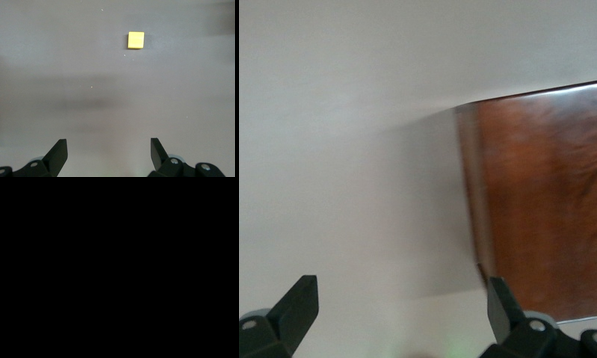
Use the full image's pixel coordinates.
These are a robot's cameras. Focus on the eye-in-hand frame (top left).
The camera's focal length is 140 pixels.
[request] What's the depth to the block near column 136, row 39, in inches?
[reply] Estimated at 18.2 in.
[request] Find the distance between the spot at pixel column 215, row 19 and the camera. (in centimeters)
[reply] It's roughly 48.2 cm from the lens.
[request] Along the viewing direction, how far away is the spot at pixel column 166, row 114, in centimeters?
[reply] The depth is 55.4 cm.
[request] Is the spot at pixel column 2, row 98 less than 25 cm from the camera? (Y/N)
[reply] N.
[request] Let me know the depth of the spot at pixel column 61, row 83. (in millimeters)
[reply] It's roughly 548 mm from the lens.
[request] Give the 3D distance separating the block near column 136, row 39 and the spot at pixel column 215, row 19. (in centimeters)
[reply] Roughly 28.6 cm in a straight line.
